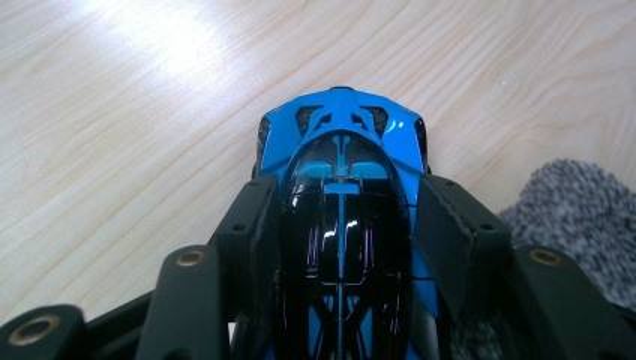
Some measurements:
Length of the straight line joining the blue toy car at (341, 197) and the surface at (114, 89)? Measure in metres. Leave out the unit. 0.159
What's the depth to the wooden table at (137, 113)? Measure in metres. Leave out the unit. 0.170
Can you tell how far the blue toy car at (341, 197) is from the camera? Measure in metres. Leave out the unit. 0.090
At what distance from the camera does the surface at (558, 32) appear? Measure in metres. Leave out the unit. 0.183
